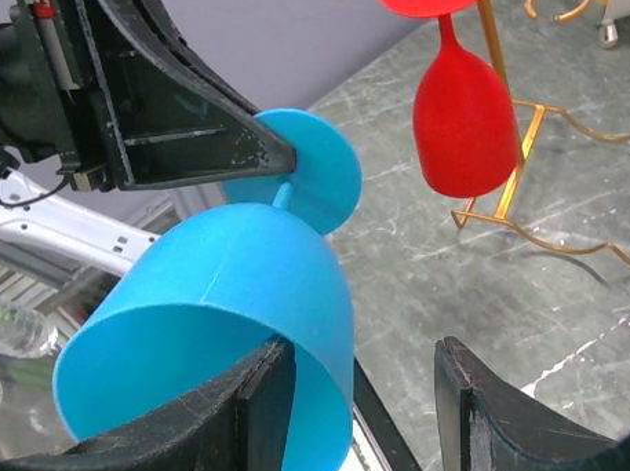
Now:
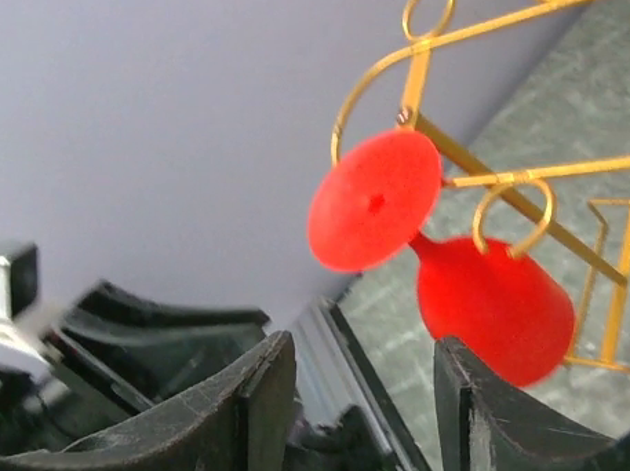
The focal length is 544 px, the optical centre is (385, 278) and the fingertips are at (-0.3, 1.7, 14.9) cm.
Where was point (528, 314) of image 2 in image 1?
[501, 129]
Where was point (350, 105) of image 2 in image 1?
out of view
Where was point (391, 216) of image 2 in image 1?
out of view
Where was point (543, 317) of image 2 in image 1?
[506, 139]
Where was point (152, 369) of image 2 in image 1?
[146, 99]
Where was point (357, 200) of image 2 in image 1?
out of view
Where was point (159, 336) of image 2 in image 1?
[177, 66]
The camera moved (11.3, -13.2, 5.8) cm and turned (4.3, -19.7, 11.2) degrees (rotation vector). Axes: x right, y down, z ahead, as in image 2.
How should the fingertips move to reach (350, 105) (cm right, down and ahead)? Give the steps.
In image 1: out of view, so can't triangulate
Depth by eye ≈ 30.2 cm
Right of the camera = (x - centre x) * depth / focal length = (350 - 385) * 30.2 / 544 = -1.9 cm
Down from the camera = (y - centre y) * depth / focal length = (105 - 278) * 30.2 / 544 = -9.6 cm
From the fingertips = (right, down, depth) - fingertips = (-1.9, -9.6, 30.2) - (-0.3, 1.7, 14.9) = (-1.6, -11.3, 15.3) cm
Between the fingers? no
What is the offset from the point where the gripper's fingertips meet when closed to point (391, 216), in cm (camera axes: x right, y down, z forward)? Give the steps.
In image 1: out of view, so can't triangulate
Depth by eye ≈ 24.0 cm
Right of the camera = (x - centre x) * depth / focal length = (391 - 385) * 24.0 / 544 = 0.3 cm
Down from the camera = (y - centre y) * depth / focal length = (216 - 278) * 24.0 / 544 = -2.7 cm
From the fingertips = (right, down, depth) - fingertips = (0.3, -2.7, 24.0) - (-0.3, 1.7, 14.9) = (0.6, -4.4, 9.1) cm
Between the fingers? no
